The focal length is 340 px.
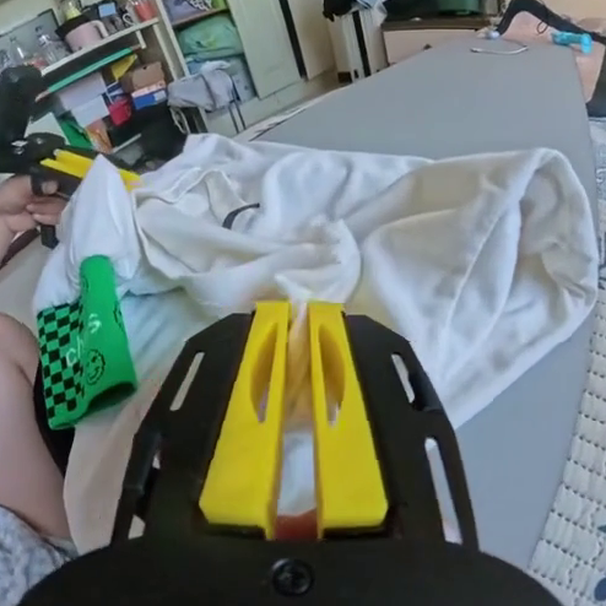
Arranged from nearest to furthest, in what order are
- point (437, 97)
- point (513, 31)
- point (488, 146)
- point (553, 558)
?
point (553, 558) → point (488, 146) → point (437, 97) → point (513, 31)

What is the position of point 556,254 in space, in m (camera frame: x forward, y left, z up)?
(0.200, -0.174, 0.034)

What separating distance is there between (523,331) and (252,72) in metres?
2.84

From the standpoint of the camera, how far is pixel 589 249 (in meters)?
0.18

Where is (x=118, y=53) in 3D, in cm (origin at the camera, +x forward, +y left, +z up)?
(171.9, 119.6, 163.3)

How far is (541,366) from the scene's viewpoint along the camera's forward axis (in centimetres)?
18.0

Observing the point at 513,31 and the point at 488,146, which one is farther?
the point at 513,31

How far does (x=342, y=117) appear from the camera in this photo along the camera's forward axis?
1.768ft

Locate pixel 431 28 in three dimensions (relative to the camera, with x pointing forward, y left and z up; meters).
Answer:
(1.516, -0.727, 1.545)

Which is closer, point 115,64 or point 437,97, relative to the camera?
point 437,97

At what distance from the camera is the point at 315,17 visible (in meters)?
2.38

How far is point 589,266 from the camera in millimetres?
184

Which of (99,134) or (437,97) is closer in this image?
(437,97)

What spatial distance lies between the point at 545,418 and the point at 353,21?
2.53 metres

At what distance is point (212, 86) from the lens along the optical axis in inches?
58.56

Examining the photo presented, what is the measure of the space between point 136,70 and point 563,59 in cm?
238.4

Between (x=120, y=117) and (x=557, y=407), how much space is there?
2.84 meters

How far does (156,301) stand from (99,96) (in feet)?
8.34

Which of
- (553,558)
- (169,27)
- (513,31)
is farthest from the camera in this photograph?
(169,27)

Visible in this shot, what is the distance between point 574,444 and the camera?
0.15 meters

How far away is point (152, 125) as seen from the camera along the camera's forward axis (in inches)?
84.24

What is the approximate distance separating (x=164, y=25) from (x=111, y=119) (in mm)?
784

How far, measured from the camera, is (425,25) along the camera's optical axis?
1539mm
